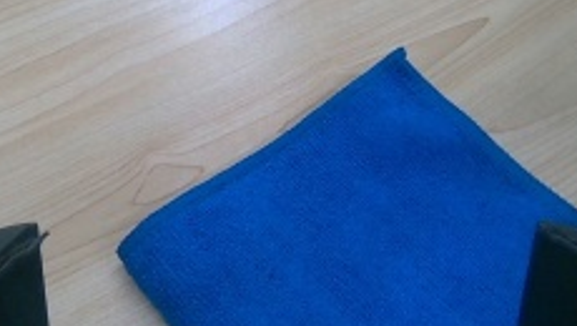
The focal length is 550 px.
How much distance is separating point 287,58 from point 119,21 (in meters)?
0.08

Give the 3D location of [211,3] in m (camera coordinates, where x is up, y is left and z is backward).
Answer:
(0.078, 0.038, -0.274)

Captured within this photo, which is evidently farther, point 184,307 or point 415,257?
point 415,257

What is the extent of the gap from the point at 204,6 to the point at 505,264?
178mm

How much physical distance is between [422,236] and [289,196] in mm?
52

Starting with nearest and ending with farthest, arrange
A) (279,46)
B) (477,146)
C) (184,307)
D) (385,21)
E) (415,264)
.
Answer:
(184,307) → (415,264) → (477,146) → (279,46) → (385,21)

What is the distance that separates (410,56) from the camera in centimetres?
27.0

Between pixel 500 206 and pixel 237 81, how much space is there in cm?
12.1

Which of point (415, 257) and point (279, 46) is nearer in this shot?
point (415, 257)

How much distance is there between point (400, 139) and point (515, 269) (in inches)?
2.60

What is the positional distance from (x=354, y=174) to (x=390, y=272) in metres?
0.04

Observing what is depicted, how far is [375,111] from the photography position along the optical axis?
0.23 metres

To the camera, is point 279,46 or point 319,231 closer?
point 319,231

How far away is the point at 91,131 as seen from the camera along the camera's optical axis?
0.22 m

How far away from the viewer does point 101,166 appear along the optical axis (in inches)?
8.23

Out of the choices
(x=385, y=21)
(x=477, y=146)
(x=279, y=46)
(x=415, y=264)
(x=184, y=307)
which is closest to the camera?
(x=184, y=307)

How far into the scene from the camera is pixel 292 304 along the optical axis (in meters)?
0.19

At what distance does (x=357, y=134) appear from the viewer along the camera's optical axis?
0.739ft

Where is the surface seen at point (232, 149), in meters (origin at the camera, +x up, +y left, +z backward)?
(0.005, 0.024, -0.223)

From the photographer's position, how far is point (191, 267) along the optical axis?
7.07 inches

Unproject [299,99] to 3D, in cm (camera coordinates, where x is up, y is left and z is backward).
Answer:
(2.8, -0.4, -24.5)

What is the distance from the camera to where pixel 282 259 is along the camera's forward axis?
195 millimetres

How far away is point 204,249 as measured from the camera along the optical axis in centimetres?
18.5
